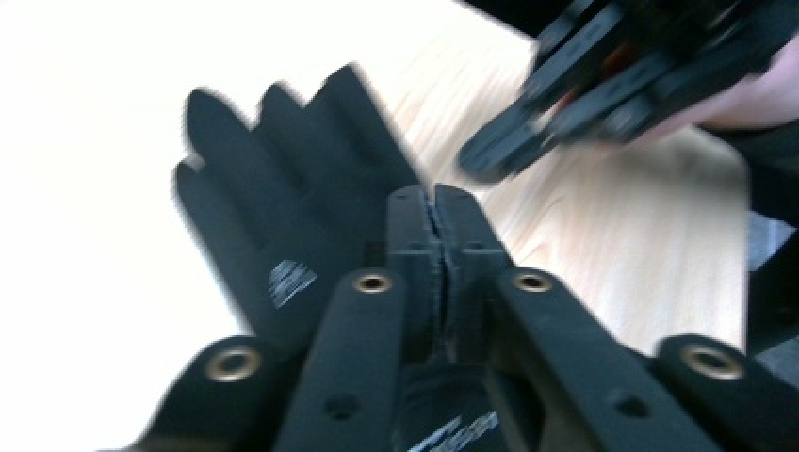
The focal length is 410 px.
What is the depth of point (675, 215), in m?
0.26
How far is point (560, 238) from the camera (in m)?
0.23
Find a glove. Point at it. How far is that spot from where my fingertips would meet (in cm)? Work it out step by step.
Where the fingertips would meet: pixel (436, 233), depth ≈ 11.2 cm
Glove: pixel (283, 193), depth ≈ 20.2 cm
Ahead = object depth - fingertip depth = 20.2 - 11.2 = 9.0 cm
Right of the fingertips ≈ -6.7 cm
Down from the fingertips ≈ -1.8 cm
Distance = √(ahead² + right² + down²) = √(9.0² + (-6.7)² + (-1.8)²) = 11.4 cm
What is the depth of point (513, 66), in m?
0.31
